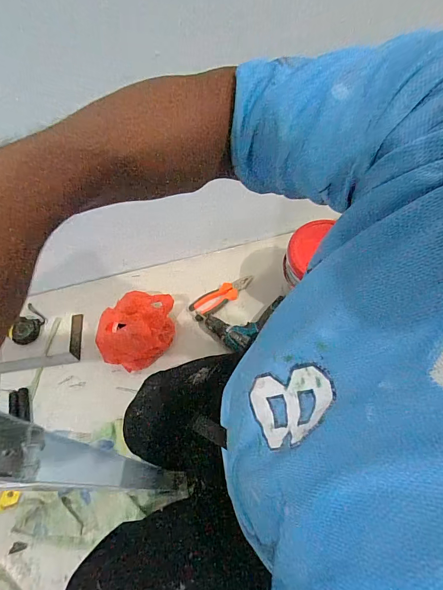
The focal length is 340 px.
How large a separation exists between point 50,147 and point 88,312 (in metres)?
0.792

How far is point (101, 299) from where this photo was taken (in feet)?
3.140

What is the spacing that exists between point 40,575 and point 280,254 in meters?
0.907

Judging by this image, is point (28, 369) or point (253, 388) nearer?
point (253, 388)

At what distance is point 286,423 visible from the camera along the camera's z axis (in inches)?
10.46

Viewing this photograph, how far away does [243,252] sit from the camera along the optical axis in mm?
996

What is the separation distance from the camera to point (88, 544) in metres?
0.680

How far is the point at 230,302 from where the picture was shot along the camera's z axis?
3.054 ft

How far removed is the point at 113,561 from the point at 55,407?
0.438 meters

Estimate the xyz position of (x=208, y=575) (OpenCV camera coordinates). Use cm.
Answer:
(-1.6, 34.7, 41.8)

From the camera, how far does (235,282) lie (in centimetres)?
95.0

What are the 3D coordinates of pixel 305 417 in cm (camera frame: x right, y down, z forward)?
(6.0, 8.9, 24.3)

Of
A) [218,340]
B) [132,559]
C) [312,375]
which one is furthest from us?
[218,340]

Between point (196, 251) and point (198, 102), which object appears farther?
point (196, 251)

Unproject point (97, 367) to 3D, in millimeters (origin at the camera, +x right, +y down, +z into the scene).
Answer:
(-317, 186, 869)

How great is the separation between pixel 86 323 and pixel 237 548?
68.0 centimetres

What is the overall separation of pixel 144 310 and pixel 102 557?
0.515m

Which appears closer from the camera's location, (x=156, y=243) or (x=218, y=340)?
(x=218, y=340)

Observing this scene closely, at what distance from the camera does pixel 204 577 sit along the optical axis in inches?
16.44

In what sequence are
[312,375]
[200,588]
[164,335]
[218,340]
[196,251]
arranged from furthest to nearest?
[196,251]
[218,340]
[164,335]
[200,588]
[312,375]

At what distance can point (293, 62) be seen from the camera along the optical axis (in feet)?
0.918

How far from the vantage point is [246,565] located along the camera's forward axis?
0.413 m

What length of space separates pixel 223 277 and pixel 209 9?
0.743 m
